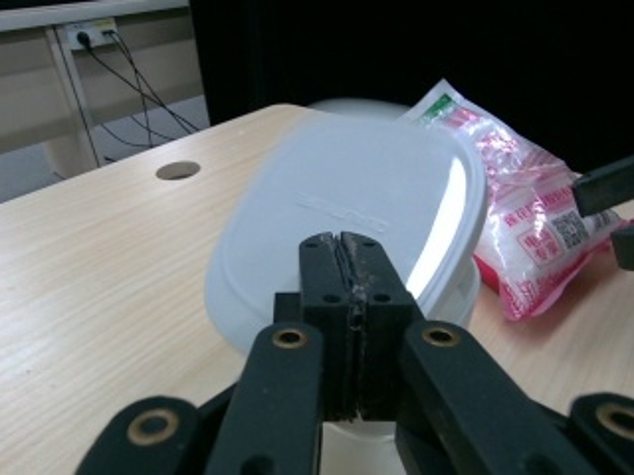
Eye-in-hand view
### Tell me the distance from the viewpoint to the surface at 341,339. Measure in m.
about 0.081 meters

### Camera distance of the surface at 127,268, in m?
about 0.335 meters

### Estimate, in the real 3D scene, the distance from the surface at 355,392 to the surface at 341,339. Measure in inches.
about 0.5 inches

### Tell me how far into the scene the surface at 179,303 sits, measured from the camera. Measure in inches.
about 11.8 inches

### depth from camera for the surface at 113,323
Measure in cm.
about 28.4 centimeters

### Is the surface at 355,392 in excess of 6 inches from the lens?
no

